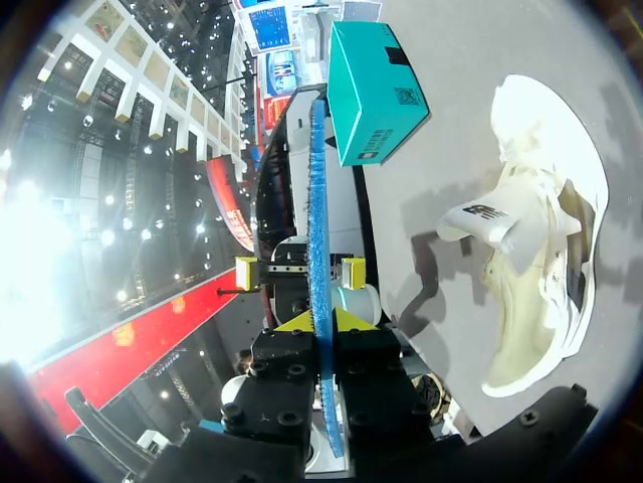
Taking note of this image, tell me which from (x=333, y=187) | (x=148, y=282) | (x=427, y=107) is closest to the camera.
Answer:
(x=427, y=107)

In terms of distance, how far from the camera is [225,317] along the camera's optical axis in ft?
17.315

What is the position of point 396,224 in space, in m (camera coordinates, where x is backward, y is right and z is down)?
(-0.646, 0.220, -0.021)

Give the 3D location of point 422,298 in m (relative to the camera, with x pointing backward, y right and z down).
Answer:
(-0.507, 0.256, 0.178)

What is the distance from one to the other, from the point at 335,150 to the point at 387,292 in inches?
84.13

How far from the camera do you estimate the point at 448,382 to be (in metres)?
0.341

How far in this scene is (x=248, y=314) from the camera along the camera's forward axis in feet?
18.251

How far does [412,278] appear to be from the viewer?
1.859ft

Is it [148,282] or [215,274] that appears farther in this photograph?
[215,274]

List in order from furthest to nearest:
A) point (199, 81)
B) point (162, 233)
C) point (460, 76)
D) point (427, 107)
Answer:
point (199, 81)
point (162, 233)
point (427, 107)
point (460, 76)

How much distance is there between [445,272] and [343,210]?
2.210m

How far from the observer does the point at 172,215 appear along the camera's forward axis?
4.452 meters

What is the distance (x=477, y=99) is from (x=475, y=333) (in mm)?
375

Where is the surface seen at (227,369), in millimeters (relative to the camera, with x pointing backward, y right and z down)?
(-5078, -3065, 4291)

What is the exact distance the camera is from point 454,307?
1.152 ft

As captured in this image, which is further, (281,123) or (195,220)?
(195,220)

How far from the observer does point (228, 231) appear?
5.731m

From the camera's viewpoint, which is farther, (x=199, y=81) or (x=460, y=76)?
(x=199, y=81)

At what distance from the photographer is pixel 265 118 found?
556.3cm

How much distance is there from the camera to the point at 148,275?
11.893 ft

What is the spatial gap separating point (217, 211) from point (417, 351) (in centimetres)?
618.1

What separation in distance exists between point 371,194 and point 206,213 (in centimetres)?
579.0

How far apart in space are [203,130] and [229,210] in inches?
107.30
